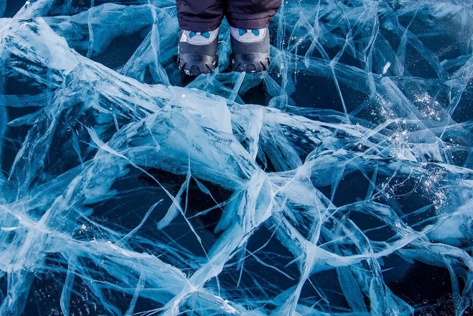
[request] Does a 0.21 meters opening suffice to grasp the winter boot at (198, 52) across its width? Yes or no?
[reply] yes
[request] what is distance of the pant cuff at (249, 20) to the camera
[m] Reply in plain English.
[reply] Its depth is about 1.55 meters.
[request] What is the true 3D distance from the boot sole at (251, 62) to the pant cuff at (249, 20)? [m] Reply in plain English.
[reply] ~0.13 meters
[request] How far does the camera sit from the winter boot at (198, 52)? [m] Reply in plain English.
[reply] Maybe 1.59 meters.
